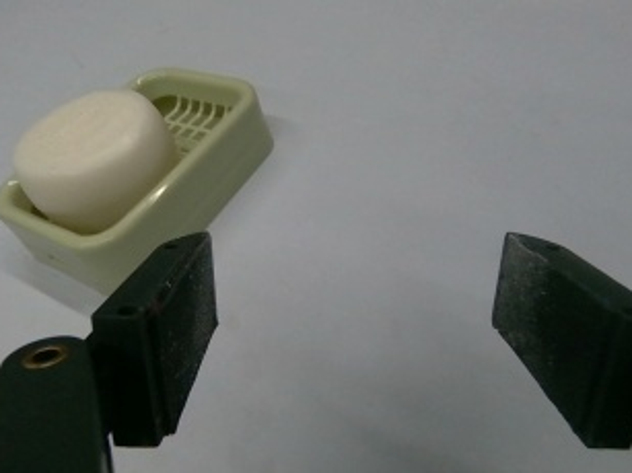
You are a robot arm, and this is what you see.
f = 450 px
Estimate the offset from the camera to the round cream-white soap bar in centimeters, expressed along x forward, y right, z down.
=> (18.1, -9.0, -3.8)
